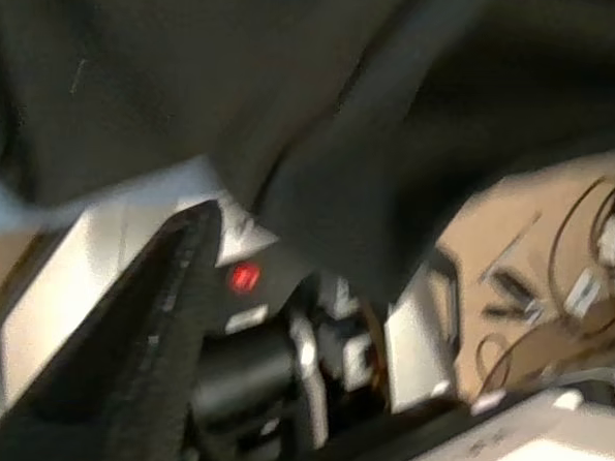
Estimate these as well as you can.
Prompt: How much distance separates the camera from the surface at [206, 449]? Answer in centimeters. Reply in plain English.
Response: From the lens, the surface at [206, 449] is about 75.3 cm away.

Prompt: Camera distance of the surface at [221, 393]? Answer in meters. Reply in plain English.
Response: Relative to the camera, the surface at [221, 393] sits at a depth of 0.733 m.

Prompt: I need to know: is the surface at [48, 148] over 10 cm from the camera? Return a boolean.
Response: True

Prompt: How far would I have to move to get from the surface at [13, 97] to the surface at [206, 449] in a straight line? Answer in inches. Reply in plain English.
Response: The distance from the surface at [13, 97] to the surface at [206, 449] is 23.2 in.

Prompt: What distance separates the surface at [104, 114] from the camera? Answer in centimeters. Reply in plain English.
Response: The surface at [104, 114] sits 25.3 cm from the camera.

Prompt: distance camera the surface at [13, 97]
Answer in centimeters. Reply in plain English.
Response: From the viewpoint of this photo, the surface at [13, 97] is 23.8 cm away.

